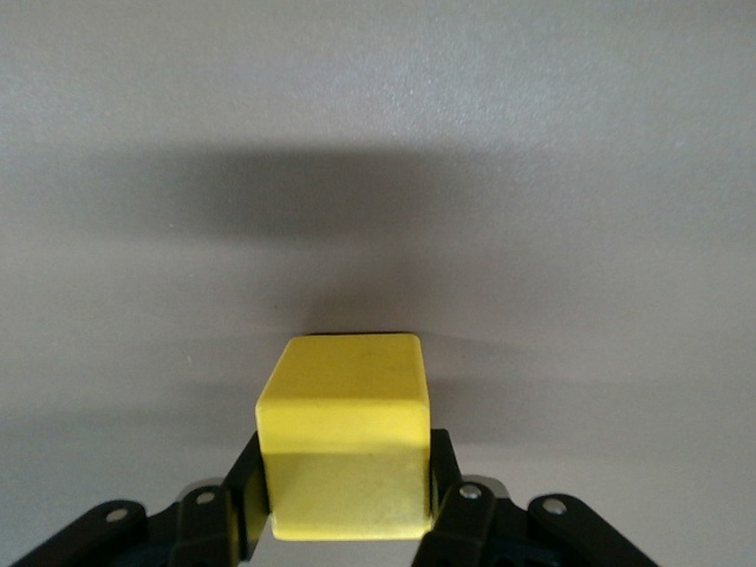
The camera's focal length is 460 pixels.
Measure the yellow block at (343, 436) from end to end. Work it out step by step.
True size ≈ 6.6 cm
Endpoints: (341, 336), (346, 539)
Size in the image = √((346 - 341)² + (539 - 336)²) = 203 px
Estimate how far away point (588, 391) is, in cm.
17.9
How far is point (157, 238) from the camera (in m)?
0.17
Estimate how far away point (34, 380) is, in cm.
18.7
